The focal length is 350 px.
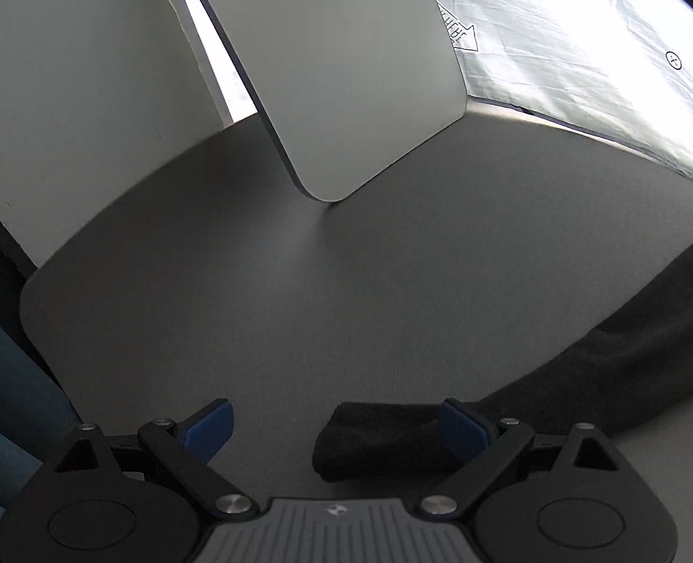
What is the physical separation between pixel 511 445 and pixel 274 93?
339 millimetres

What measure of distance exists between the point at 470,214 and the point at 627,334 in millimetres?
192

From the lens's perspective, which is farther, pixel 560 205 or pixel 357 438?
pixel 560 205

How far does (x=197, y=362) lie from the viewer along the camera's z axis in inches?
11.16

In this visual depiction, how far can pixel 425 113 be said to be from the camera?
17.67 inches

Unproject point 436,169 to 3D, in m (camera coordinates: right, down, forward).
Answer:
(0.111, -0.139, 0.411)

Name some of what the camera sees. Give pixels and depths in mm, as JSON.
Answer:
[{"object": "white panel", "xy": [351, 89], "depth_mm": 358}]

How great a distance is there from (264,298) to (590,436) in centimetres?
28.5

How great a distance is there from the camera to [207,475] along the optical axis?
0.07m

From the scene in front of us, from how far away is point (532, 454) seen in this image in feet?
0.26

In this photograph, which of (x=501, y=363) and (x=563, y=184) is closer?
(x=501, y=363)

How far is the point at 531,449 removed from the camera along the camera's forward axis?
80 millimetres

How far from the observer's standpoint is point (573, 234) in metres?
0.29

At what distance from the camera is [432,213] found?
0.35 metres

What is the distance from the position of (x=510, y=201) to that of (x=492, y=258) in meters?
0.10

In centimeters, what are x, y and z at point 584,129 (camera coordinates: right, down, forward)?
(39.6, -26.5, 44.7)

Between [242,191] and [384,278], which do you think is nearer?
[384,278]

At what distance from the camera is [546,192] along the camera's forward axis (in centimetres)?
34.4
